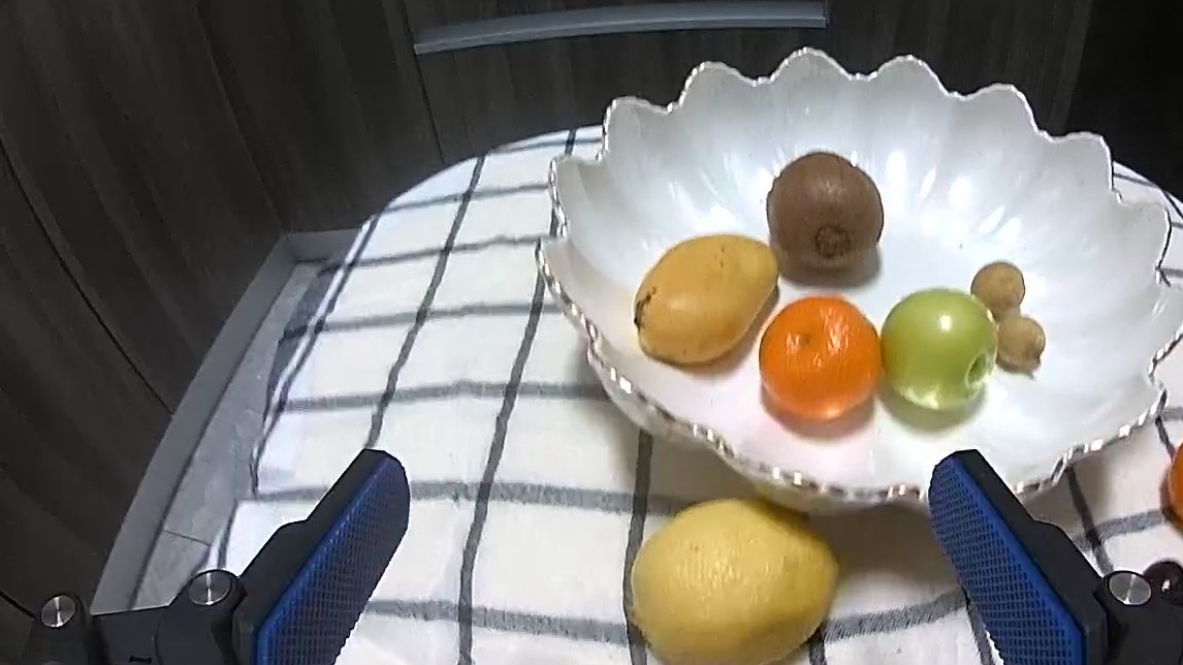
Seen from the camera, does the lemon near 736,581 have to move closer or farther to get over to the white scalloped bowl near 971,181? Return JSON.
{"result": "farther"}
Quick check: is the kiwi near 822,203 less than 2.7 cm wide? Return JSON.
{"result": false}
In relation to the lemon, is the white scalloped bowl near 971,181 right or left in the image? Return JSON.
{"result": "right"}
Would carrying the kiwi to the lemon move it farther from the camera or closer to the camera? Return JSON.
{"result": "closer"}
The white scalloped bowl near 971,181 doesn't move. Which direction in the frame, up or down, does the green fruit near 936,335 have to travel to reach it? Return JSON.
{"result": "up"}
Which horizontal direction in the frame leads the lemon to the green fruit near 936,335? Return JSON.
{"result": "right"}
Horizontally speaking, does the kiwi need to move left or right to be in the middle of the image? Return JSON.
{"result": "left"}
